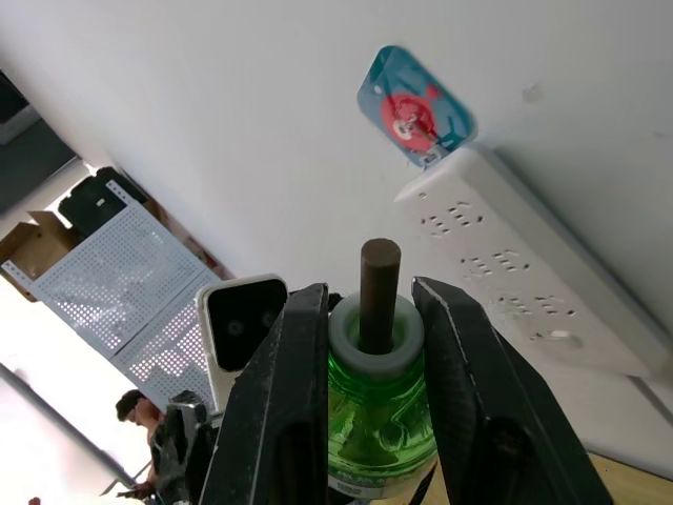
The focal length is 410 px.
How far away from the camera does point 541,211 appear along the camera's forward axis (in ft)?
0.71

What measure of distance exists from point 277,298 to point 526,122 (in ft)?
0.52

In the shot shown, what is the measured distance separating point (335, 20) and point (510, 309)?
221 mm

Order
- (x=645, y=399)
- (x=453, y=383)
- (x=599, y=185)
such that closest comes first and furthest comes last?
(x=453, y=383) → (x=599, y=185) → (x=645, y=399)

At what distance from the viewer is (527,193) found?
0.718 feet

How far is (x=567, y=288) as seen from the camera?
0.771ft

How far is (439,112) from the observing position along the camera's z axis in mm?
241

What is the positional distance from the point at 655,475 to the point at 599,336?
9.51 inches

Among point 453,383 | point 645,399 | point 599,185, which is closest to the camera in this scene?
point 453,383

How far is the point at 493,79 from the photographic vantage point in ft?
0.67

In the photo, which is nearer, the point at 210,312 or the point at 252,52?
the point at 210,312

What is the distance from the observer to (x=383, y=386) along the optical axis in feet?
0.28

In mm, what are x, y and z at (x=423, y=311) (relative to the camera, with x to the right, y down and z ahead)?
(19, 13, 91)

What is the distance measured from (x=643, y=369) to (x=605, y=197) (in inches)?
4.33

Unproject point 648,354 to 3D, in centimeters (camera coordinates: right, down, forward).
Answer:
(17.6, 5.7, 23.0)

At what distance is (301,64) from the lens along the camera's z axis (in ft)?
1.00

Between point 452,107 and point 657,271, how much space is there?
0.462 ft

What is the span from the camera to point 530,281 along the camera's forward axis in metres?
0.25

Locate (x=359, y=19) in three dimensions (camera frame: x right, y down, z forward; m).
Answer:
(0.013, -0.136, 0.237)

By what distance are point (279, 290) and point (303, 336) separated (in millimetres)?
147

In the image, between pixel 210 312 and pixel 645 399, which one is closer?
pixel 210 312

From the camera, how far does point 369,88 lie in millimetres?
268

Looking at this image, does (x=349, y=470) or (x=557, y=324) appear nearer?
(x=349, y=470)
